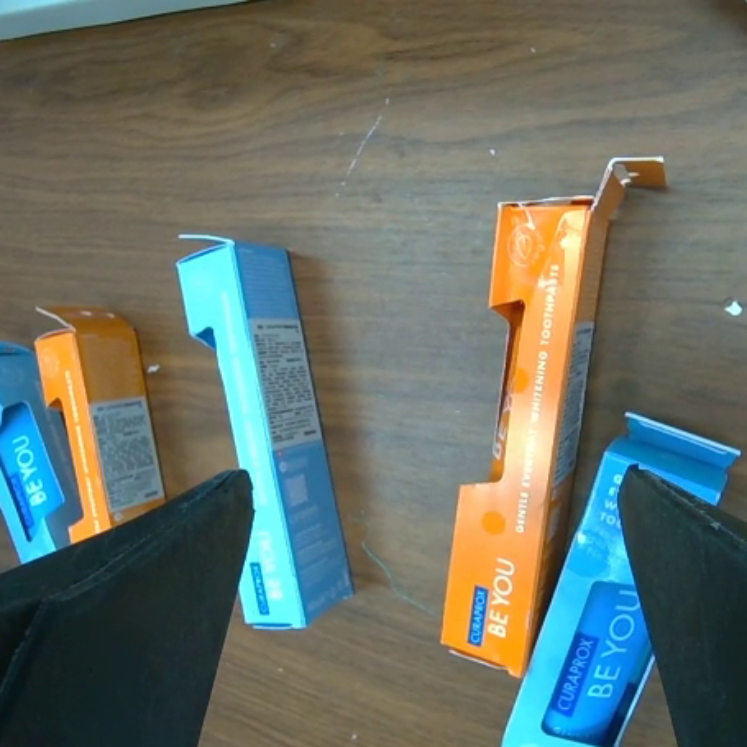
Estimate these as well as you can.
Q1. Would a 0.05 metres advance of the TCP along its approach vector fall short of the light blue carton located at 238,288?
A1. Yes

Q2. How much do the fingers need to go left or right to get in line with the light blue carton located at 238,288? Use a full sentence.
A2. Compared with the fingertips, the light blue carton located at 238,288 sits off to the side by 0.079 metres left.

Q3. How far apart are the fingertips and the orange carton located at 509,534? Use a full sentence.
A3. The orange carton located at 509,534 lies roughly 0.076 metres from the fingertips.

